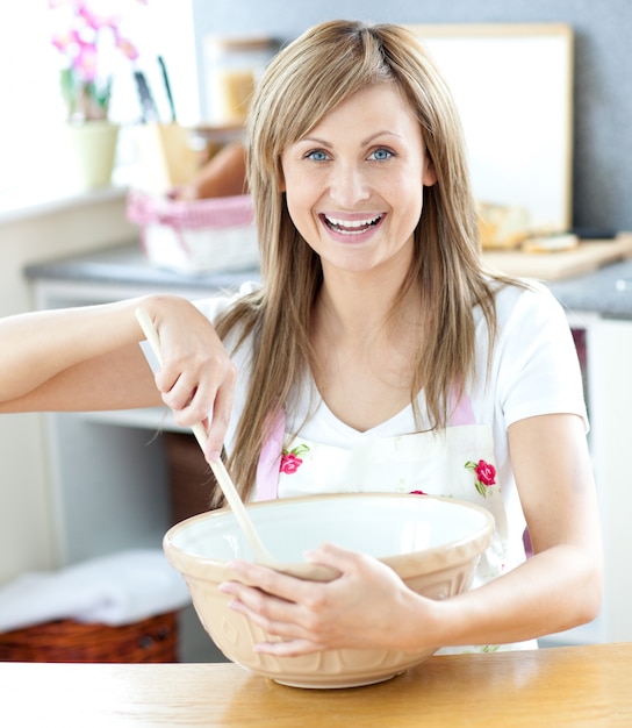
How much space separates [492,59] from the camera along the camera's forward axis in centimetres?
264

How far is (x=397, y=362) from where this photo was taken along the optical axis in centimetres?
155

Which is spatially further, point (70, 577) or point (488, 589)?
point (70, 577)

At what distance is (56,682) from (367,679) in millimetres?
280

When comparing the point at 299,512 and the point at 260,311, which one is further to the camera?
the point at 260,311

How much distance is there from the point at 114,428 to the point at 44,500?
0.23 metres

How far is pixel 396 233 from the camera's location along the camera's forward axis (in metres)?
1.46

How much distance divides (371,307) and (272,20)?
159 centimetres

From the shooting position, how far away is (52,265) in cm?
269

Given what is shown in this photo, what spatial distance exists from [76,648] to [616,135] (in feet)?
4.85

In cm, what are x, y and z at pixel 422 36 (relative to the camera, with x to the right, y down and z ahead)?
(22, -68, 270)

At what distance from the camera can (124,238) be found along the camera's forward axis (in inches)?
118

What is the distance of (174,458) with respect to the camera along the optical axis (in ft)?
9.44

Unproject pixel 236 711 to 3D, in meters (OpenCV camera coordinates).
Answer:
(-0.07, 0.28, 1.07)

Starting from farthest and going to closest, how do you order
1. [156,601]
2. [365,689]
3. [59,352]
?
[156,601]
[59,352]
[365,689]

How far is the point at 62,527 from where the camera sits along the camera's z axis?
282 centimetres

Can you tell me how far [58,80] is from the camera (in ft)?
9.44

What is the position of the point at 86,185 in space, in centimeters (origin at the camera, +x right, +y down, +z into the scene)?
(-51, -40, 292)

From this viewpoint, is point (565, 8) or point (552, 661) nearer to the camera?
point (552, 661)

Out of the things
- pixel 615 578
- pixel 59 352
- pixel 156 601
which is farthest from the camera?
pixel 156 601

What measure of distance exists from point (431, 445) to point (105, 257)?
1.48 m

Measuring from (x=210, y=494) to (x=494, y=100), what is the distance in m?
1.00

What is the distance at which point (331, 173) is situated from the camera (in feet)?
4.75
